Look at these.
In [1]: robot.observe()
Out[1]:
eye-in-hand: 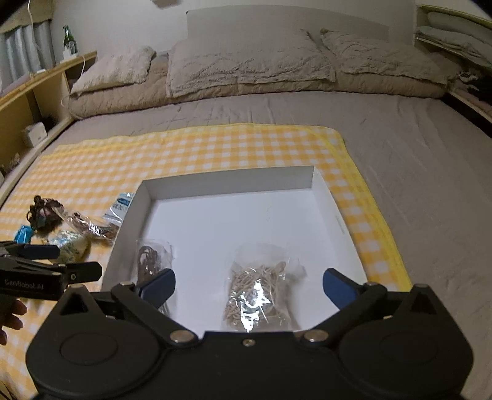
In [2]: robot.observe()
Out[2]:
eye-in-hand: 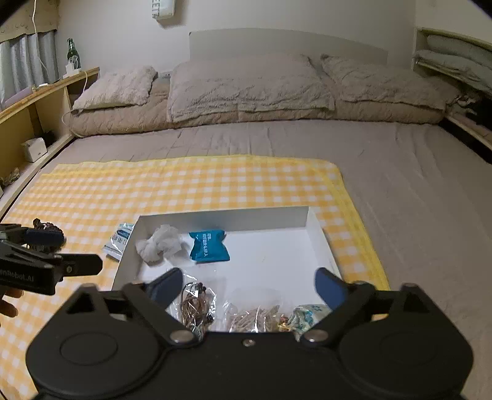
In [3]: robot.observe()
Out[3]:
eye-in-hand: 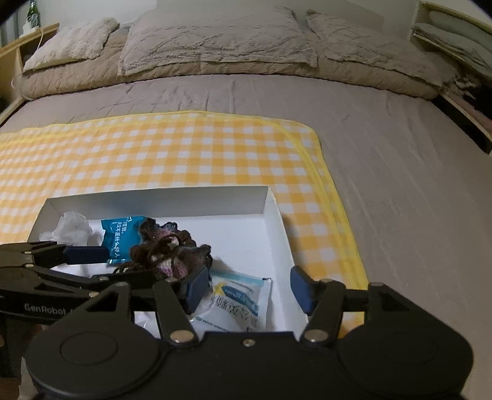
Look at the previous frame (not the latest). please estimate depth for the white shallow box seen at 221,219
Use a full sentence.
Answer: The estimated depth of the white shallow box seen at 221,219 from the camera is 40.6 cm.
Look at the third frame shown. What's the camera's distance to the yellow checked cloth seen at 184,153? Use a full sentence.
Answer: The distance from the camera to the yellow checked cloth seen at 184,153 is 37.2 cm.
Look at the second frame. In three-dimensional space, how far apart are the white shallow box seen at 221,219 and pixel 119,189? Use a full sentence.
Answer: Measured point to point, the white shallow box seen at 221,219 and pixel 119,189 are 34.2 cm apart.
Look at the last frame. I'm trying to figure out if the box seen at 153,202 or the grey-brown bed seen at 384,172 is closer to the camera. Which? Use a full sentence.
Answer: Of the box seen at 153,202 and the grey-brown bed seen at 384,172, the camera is closer to the box.
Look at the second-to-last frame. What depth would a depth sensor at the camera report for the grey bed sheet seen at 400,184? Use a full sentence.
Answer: The camera sees the grey bed sheet seen at 400,184 at a depth of 53.3 cm.
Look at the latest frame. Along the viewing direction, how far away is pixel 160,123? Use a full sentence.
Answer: The distance from the camera to pixel 160,123 is 42.8 cm.
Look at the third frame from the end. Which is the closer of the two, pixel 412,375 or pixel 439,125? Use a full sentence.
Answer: Between pixel 412,375 and pixel 439,125, the lens is nearest to pixel 412,375.
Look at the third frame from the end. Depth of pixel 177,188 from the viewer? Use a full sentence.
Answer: From where the picture was taken, pixel 177,188 is about 39.8 cm away.
